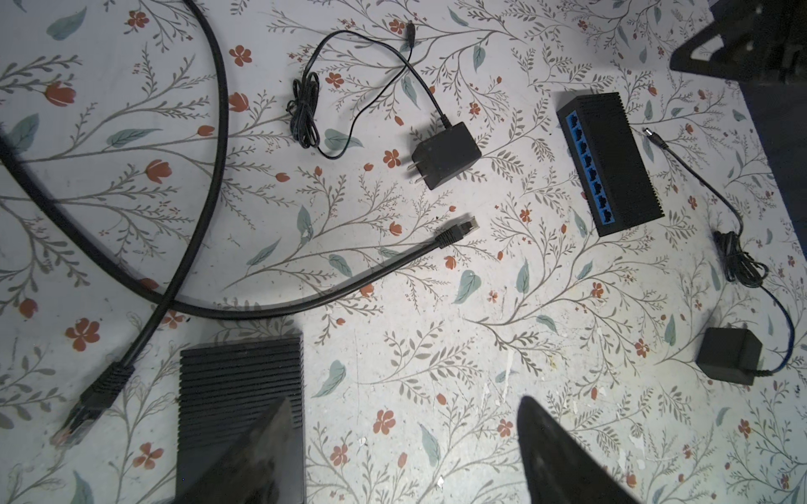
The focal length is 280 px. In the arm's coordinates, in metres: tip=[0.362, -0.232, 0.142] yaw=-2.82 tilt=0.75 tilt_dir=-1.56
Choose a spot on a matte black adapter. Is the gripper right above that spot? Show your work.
Matte black adapter: at (729, 355)
Where the gripper would land: (354, 366)
Gap right in the picture ≈ 0.397 m
Gap up in the picture ≈ -0.002 m
Picture right, in the arm's axes = (cos(yaw), sin(yaw)) = (cos(-2.82), sin(-2.82)) = (-0.949, -0.316)
Picture up, in the arm's axes = (-sin(yaw), cos(yaw)) = (0.316, -0.949)
Move = gap right * picture right + gap up * picture up = 0.397 * (-0.949, -0.316) + (-0.002) * (0.316, -0.949) = (-0.377, -0.124) m
Target = tip + move = (0.362, -0.232) + (-0.377, -0.124) = (-0.015, -0.356) m
Length of the move = sqrt((-0.377)^2 + (-0.124)^2) = 0.397 m
Lined up (within 0.02 m)? 0.397 >= 0.02, so no
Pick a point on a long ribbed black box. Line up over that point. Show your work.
Long ribbed black box: at (240, 392)
Where the gripper would land: (354, 366)
Gap right in the picture ≈ -0.070 m
Gap up in the picture ≈ -0.008 m
Picture right, in the arm's axes = (cos(yaw), sin(yaw)) = (cos(-2.82), sin(-2.82)) = (-0.949, -0.316)
Picture up, in the arm's axes = (-sin(yaw), cos(yaw)) = (0.316, -0.949)
Move = gap right * picture right + gap up * picture up = -0.070 * (-0.949, -0.316) + (-0.008) * (0.316, -0.949) = (0.064, 0.030) m
Target = tip + move = (0.362, -0.232) + (0.064, 0.030) = (0.426, -0.202) m
Length of the move = sqrt(0.064^2 + 0.030^2) = 0.071 m
Lined up to begin with (within 0.02 m)? 0.071 >= 0.02, so no
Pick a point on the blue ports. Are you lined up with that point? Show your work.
Blue ports: at (589, 170)
Where the gripper would land: (354, 366)
Gap right in the picture ≈ 0.242 m
Gap up in the picture ≈ 0.179 m
Picture right, in the arm's axes = (cos(yaw), sin(yaw)) = (cos(-2.82), sin(-2.82)) = (-0.949, -0.316)
Picture up, in the arm's axes = (-sin(yaw), cos(yaw)) = (0.316, -0.949)
Move = gap right * picture right + gap up * picture up = 0.242 * (-0.949, -0.316) + 0.179 * (0.316, -0.949) = (-0.173, -0.246) m
Target = tip + move = (0.362, -0.232) + (-0.173, -0.246) = (0.189, -0.478) m
Length of the move = sqrt((-0.173)^2 + (-0.246)^2) = 0.301 m
Lined up (within 0.02 m)? 0.301 >= 0.02, so no
